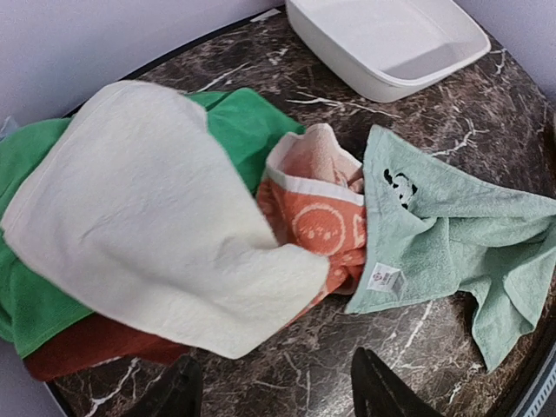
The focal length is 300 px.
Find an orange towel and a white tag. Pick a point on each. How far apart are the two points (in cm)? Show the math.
Orange towel: pixel (309, 195), depth ≈ 26.0 cm
White tag: pixel (387, 278), depth ≈ 28.4 cm
Gap in the image plane ≈ 11.8 cm
Depth gap = 28.4 - 26.0 = 2.4 cm
Straight-line distance = √(gap in the image plane² + depth gap²) = √(11.8² + 2.4²) = 12.0 cm
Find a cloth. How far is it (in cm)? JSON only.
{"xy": [157, 236], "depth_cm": 18.3}
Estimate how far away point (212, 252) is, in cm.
19.6
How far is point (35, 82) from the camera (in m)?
0.28
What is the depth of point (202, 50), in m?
0.40
